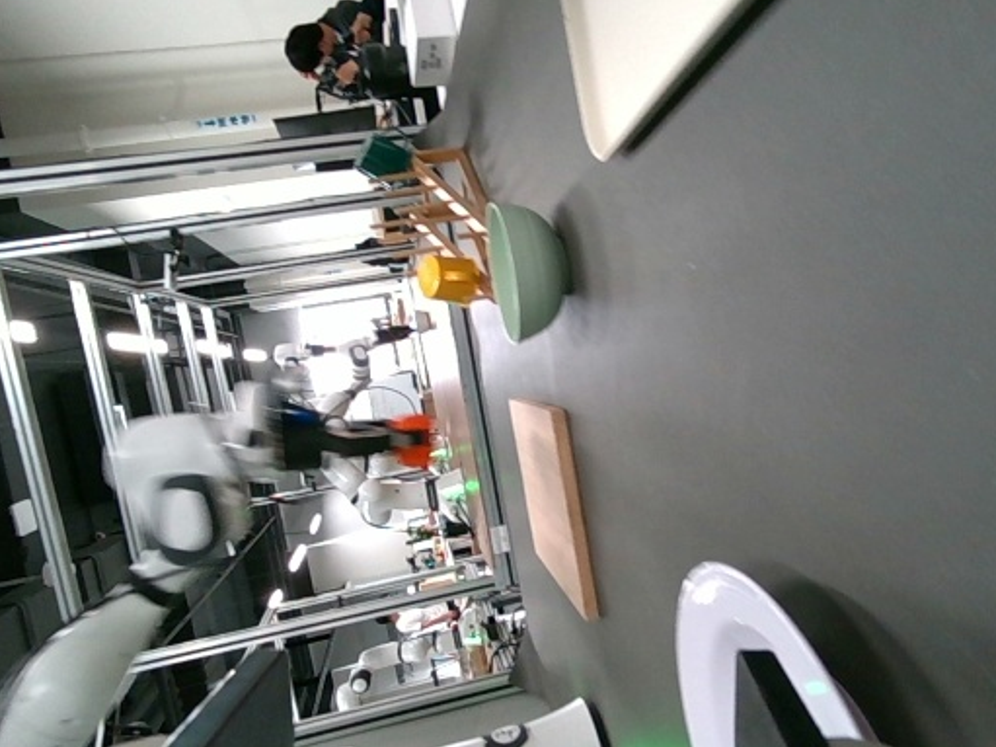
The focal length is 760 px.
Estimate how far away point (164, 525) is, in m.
0.612
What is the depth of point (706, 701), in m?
0.430
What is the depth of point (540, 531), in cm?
106.4
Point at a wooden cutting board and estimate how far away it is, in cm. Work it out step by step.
Position in the image: (544, 439)
Edges: (537, 404), (570, 600)
Size in the image = √((570 − 537)² + (600 − 404)²) = 199 px
Real size ≈ 24.5 cm
Depth = focal length × real size ÷ size in the image = 760 × 24.5 ÷ 199 = 93.6 cm
